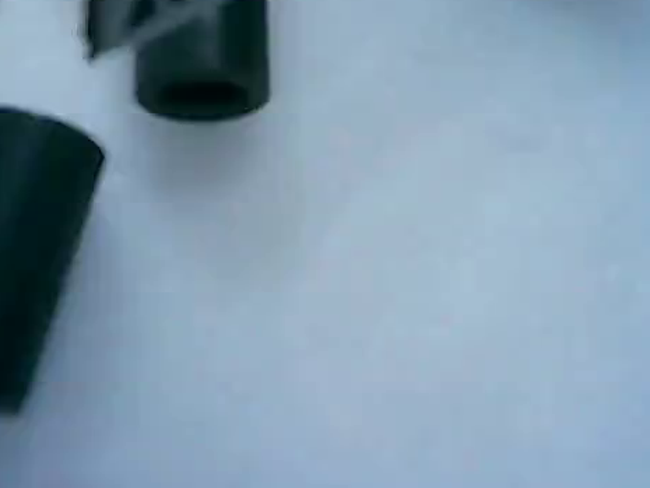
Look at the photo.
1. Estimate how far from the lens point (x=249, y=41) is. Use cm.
The camera is 15.3 centimeters from point (x=249, y=41).
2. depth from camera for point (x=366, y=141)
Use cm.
Somewhere near 19.7 centimeters.
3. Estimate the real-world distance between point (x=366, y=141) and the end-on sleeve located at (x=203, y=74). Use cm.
Straight line: 6.5 centimeters.
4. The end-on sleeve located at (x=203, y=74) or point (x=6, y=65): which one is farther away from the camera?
Point (x=6, y=65) lies farther out.
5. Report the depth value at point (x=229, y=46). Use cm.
About 14.9 centimeters.
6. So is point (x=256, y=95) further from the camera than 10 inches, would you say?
no
